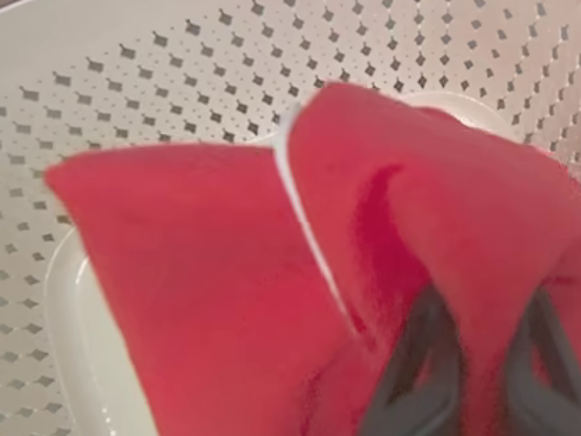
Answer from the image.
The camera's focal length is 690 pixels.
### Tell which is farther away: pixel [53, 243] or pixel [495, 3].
pixel [53, 243]

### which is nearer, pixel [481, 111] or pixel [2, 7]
pixel [2, 7]

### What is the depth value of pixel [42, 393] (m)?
0.340 m

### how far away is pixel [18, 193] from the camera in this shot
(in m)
0.341 m

